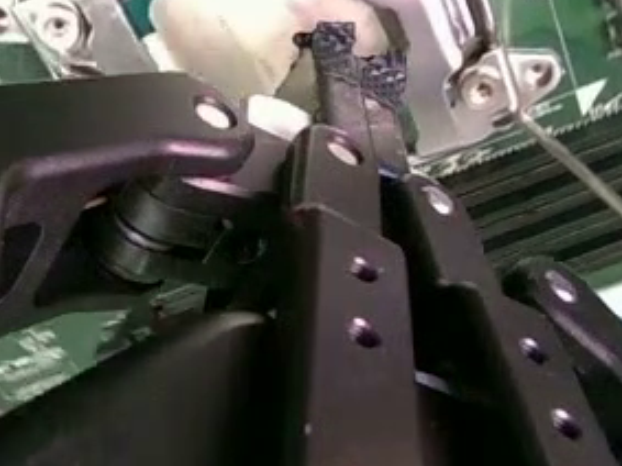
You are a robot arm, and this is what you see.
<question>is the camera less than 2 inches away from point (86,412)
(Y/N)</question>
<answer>N.</answer>
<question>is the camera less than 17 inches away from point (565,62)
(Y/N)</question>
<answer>Y.</answer>
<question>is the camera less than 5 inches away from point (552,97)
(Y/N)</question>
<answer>N.</answer>
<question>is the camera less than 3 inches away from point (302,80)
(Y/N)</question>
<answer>N.</answer>
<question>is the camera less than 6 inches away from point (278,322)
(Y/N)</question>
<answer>Y.</answer>
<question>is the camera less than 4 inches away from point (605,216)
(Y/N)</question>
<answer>N.</answer>
